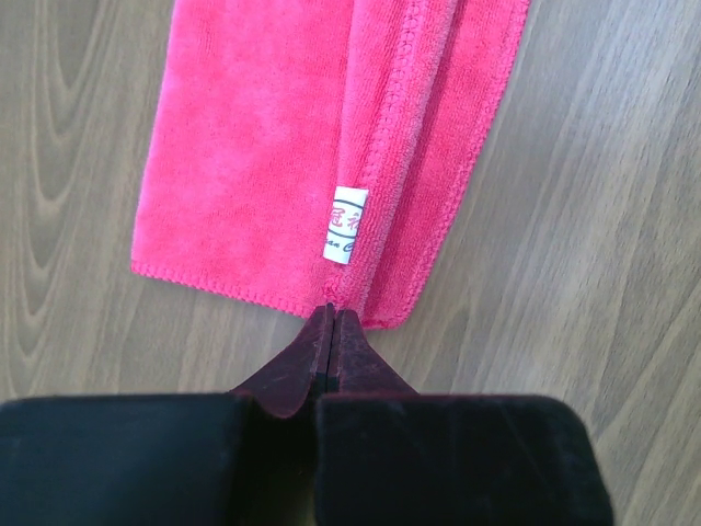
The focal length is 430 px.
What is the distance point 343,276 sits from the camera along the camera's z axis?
161mm

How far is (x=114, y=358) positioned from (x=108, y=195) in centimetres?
8.4

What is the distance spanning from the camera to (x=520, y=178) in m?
0.177

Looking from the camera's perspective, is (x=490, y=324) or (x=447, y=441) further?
(x=490, y=324)

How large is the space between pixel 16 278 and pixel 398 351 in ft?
0.669

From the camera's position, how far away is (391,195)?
158 mm

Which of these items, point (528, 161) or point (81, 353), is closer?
point (528, 161)

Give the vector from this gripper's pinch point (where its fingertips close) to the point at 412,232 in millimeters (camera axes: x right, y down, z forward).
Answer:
(31, -32, 32)

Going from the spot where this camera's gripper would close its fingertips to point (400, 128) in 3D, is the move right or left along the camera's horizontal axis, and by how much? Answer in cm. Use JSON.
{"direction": "right", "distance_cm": 2.3}

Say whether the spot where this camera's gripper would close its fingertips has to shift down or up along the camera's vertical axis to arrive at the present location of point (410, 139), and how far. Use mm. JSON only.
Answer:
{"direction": "up", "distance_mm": 64}

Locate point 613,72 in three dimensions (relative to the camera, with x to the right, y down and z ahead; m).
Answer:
(0.102, -0.077, 0.166)

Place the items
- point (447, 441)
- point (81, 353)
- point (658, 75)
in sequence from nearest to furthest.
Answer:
point (447, 441) < point (658, 75) < point (81, 353)

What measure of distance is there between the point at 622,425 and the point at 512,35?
17.0cm

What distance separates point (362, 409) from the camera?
33 millimetres

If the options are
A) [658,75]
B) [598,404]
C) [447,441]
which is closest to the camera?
[447,441]

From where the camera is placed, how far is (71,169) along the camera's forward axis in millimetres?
211

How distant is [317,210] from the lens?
7.25 inches

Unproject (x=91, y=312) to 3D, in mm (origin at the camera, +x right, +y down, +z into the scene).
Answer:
(-136, 23, 220)

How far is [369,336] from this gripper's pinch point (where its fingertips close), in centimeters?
5.2

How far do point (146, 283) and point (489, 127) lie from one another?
0.176 meters

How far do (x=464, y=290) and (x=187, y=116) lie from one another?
0.142 m

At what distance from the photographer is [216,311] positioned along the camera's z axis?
20.8 cm

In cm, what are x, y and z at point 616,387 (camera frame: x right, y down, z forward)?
(11.3, 5.1, 18.2)

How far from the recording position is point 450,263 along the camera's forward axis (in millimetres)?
187

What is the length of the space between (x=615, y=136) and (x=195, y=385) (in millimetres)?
220

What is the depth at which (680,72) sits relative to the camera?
16.2 centimetres
